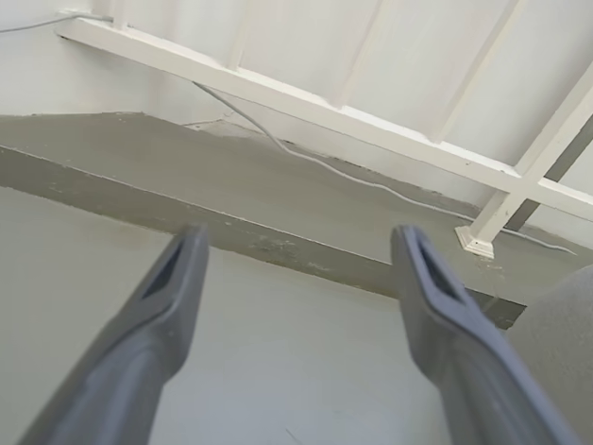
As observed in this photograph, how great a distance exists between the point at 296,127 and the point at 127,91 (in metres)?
0.36

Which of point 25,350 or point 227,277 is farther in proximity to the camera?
point 227,277

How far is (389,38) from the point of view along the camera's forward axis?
3.102ft

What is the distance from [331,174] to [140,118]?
0.41 m

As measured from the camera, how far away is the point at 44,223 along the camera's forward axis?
27.38 inches

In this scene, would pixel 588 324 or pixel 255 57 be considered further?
pixel 255 57

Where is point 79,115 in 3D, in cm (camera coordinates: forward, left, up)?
(82.5, 39.7, 19.6)

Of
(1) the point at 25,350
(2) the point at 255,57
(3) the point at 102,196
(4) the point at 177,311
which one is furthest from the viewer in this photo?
(2) the point at 255,57

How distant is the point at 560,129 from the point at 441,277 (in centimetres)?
86.5

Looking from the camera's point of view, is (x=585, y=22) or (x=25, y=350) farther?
(x=585, y=22)

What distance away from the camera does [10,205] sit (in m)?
0.70

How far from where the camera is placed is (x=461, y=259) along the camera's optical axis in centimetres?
92.0

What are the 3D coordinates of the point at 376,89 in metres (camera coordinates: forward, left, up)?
(1.013, -0.173, 0.292)

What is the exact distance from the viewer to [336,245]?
2.647ft

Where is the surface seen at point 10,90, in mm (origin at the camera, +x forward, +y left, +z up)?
(717, 460, 213)

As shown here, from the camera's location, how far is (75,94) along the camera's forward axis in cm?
80.1

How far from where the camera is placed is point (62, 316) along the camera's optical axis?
593mm

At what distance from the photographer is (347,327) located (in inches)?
30.25

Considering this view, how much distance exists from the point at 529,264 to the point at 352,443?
62.7 cm

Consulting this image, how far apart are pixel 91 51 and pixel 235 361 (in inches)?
22.20

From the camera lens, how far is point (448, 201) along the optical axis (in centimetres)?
110.0

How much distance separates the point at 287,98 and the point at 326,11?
0.28m

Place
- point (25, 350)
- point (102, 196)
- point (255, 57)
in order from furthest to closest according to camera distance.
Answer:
point (255, 57) > point (102, 196) > point (25, 350)
